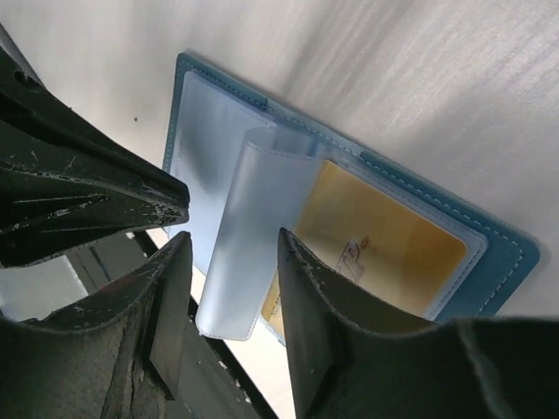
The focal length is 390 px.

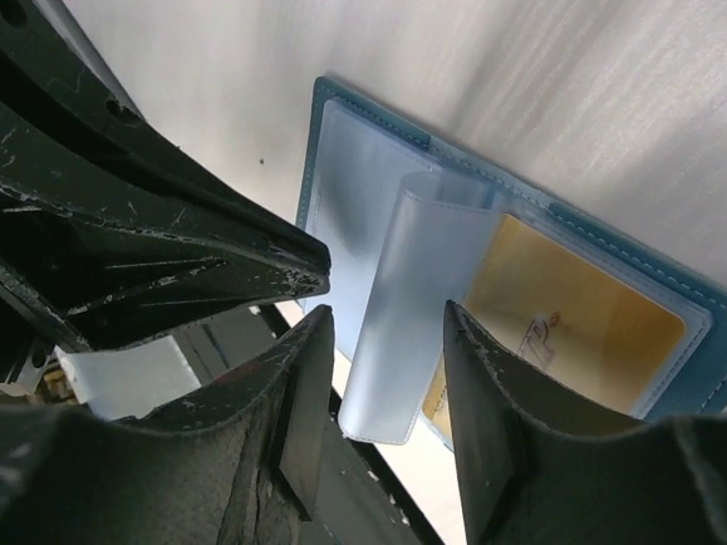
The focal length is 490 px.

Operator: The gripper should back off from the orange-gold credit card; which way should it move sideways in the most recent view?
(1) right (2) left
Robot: (2)
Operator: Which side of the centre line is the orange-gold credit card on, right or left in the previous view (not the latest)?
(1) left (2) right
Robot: (2)
